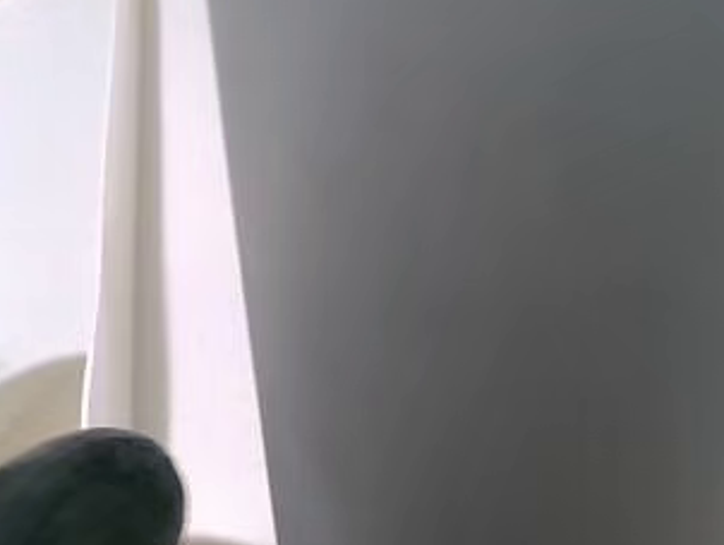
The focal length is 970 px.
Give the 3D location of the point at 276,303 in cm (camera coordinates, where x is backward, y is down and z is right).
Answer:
(-5.9, 0.2, -0.5)

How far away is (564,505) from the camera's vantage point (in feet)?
0.18

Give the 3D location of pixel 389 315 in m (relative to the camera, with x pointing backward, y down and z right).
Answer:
(-0.054, 0.002, 0.002)

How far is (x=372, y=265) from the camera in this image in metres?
0.05

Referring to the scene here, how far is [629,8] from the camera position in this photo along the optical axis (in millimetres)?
46

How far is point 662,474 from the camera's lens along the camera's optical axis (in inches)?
2.17

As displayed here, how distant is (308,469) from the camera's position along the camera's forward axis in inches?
2.48

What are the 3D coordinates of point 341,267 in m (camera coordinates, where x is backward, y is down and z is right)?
(-0.055, 0.000, -0.001)

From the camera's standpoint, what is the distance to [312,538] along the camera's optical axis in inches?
2.62

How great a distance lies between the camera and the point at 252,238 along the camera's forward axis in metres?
0.06

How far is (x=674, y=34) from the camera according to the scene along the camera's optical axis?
0.05m

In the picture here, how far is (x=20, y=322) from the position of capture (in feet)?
0.66
